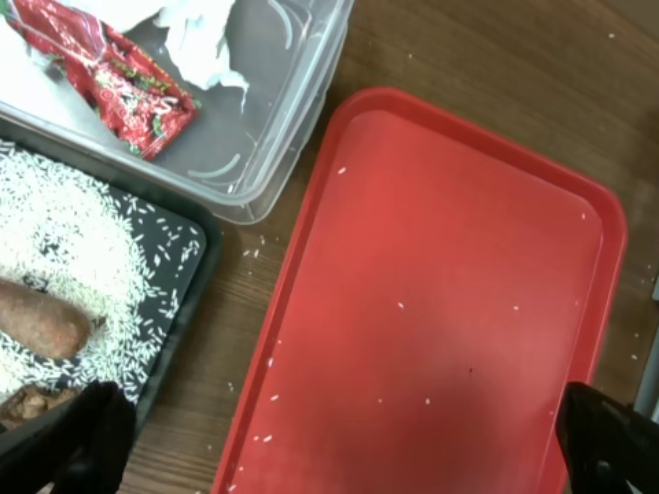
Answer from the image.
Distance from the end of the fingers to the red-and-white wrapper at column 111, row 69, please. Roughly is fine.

Roughly 28 centimetres

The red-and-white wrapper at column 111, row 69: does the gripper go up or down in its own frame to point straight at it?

Up

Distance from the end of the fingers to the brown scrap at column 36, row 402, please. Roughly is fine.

Roughly 28 centimetres

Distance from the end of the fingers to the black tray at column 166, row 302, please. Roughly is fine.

Roughly 25 centimetres

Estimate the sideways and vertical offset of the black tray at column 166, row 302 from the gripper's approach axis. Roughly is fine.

Left: 12 centimetres; down: 10 centimetres

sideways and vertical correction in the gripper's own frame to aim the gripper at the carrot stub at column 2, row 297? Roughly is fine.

Left: 20 centimetres; down: 7 centimetres

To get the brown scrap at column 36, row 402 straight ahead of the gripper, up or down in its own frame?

Down

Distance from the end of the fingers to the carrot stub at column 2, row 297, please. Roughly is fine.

Roughly 26 centimetres

